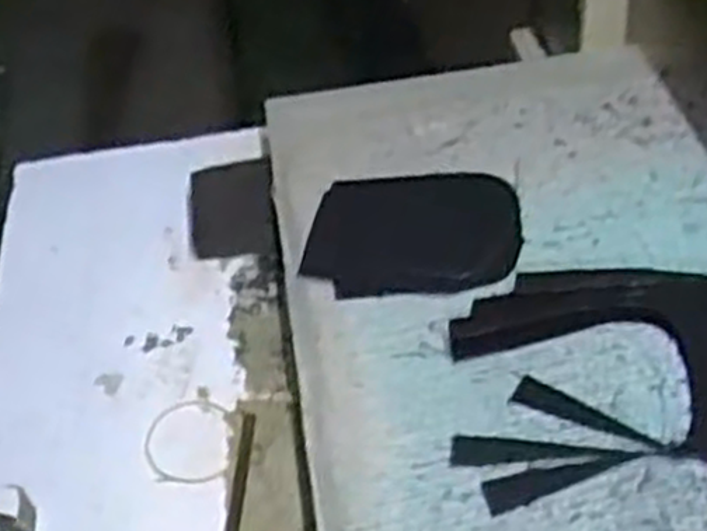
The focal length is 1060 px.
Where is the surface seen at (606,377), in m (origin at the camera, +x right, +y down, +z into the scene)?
(0.116, 0.051, 0.479)

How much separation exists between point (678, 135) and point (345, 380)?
0.250m

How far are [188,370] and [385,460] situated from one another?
0.457ft

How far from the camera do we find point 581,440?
0.455 meters

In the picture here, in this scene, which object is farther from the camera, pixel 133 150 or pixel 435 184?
pixel 133 150

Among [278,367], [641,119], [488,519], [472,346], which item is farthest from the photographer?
[641,119]

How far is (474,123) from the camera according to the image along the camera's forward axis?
2.060 feet

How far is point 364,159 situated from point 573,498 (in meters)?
0.247

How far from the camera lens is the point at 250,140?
682mm

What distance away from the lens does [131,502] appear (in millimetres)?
504

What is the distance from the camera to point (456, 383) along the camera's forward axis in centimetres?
48.9

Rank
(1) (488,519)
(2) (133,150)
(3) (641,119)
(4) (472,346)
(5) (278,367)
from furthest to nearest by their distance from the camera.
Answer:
1. (2) (133,150)
2. (3) (641,119)
3. (5) (278,367)
4. (4) (472,346)
5. (1) (488,519)

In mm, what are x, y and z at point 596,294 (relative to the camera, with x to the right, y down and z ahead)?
(117, 14, 501)

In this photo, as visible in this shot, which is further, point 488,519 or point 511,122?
point 511,122

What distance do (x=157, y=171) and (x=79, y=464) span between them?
215 millimetres

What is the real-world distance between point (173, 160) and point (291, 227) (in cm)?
12.4

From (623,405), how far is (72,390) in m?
0.283

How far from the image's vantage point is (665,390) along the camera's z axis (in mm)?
469

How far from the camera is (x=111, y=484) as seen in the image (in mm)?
511

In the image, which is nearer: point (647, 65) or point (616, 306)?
point (616, 306)

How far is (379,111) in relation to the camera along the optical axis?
0.651m

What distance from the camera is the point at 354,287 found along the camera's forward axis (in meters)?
0.543

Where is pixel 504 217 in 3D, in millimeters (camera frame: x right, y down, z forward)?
(79, -25, 547)
